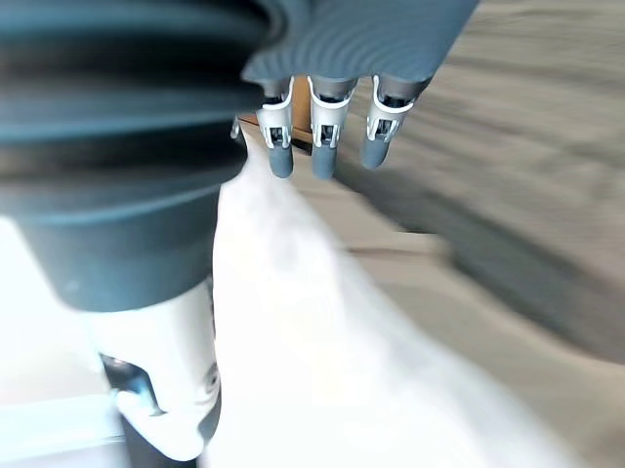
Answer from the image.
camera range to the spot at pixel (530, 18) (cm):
62.5
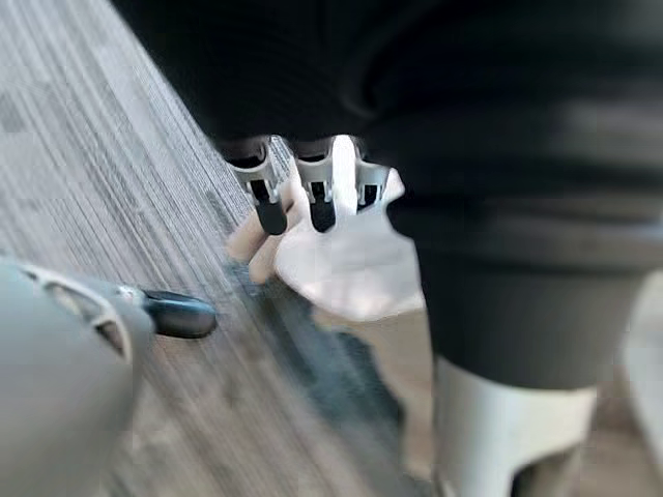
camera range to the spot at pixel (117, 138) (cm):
50.0
